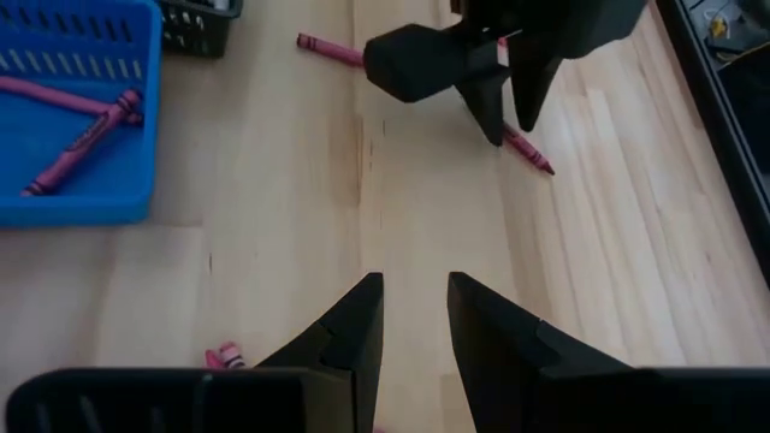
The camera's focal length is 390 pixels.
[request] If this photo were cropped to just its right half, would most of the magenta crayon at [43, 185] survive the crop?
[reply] No.
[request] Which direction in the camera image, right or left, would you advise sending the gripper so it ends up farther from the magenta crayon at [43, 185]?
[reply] Right.
